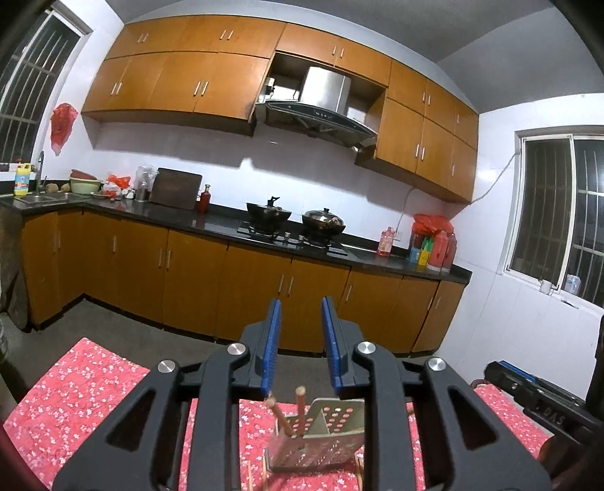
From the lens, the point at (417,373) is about 0.2 ft away.
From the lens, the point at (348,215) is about 6.4 ft away.
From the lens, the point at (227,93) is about 4.2 ft away.
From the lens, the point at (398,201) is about 6.5 ft away.
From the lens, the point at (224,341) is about 4.7 ft away.
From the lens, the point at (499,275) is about 4.3 ft away.
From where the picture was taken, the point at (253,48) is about 4.0 ft away.
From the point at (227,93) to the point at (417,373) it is 5.6 ft.
